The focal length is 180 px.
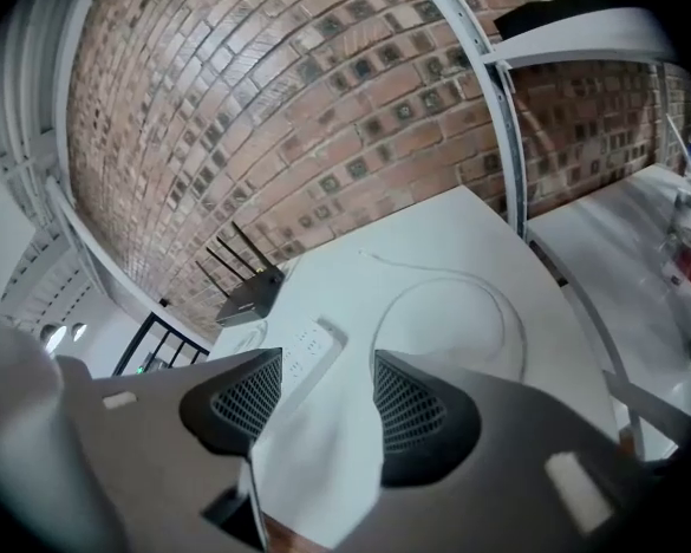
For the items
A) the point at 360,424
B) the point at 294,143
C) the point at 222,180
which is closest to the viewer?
the point at 360,424

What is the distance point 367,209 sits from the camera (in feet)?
1.464

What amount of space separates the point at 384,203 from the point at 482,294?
1.049 feet

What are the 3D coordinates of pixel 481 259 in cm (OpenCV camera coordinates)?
(20.0, -2.3, 22.9)

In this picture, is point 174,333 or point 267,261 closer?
point 267,261

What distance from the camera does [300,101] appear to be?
271 mm

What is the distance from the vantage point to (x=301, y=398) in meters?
0.228

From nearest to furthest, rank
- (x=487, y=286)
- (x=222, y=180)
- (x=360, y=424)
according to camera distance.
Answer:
(x=360, y=424), (x=487, y=286), (x=222, y=180)

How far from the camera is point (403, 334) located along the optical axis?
22.8 cm

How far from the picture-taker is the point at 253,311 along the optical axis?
0.413 m

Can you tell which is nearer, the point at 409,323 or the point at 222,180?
the point at 409,323

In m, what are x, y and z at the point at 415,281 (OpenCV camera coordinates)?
(0.110, 0.009, 0.274)

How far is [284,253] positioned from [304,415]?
0.495 metres

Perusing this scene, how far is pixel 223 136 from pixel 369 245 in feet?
1.556

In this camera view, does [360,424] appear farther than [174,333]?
No

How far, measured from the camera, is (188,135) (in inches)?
12.02

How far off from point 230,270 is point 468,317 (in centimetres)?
68.8

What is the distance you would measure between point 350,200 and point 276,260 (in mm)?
353

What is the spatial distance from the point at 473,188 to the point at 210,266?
3.348 ft

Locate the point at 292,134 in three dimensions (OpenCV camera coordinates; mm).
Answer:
(-117, -325, 325)

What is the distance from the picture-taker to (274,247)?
57.8 cm

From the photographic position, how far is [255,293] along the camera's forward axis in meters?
0.457

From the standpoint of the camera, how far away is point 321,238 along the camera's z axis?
52.9 cm
